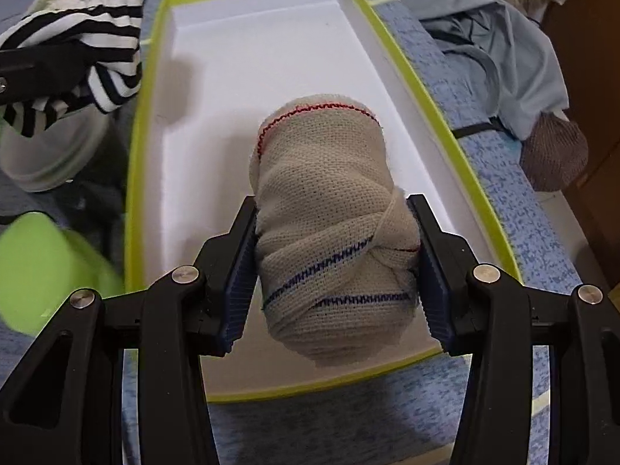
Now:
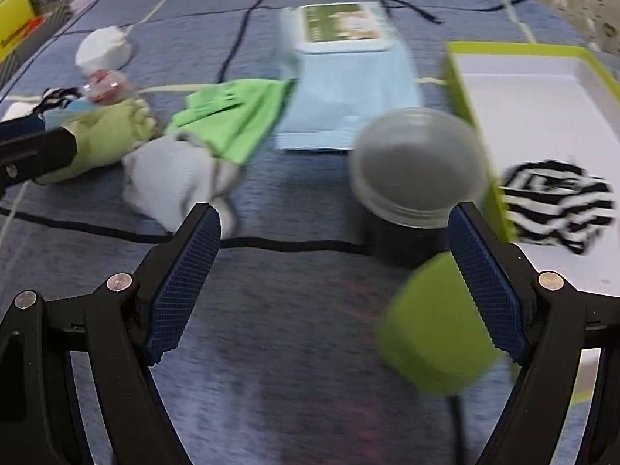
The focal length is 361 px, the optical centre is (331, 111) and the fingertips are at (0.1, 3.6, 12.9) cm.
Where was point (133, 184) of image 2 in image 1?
out of view
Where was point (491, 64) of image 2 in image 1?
[227, 7]
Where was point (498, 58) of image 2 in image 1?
out of view
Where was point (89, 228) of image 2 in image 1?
out of view
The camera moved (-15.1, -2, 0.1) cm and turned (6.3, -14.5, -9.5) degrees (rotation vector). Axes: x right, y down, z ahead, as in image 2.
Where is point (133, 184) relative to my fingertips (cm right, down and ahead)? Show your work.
Match in image 1: out of view, so can't triangulate
Depth by eye ≈ 20.8 cm
Right of the camera ≈ -13.0 cm
Down from the camera ≈ 4.8 cm
From the fingertips = (right, down, depth) - fingertips = (-13.0, 4.8, 20.8) - (0.1, 3.6, 12.9) = (-13.1, 1.2, 7.9) cm
Between the fingers? no
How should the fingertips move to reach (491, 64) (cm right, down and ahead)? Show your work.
Match in image 1: (227, 7)
Lens distortion: too large to triangulate
Depth by eye ≈ 30.4 cm
Right of the camera ≈ 14.6 cm
Down from the camera ≈ -4.3 cm
From the fingertips = (right, down, depth) - fingertips = (14.6, -4.3, 30.4) - (0.1, 3.6, 12.9) = (14.5, -7.9, 17.5) cm
Between the fingers? no
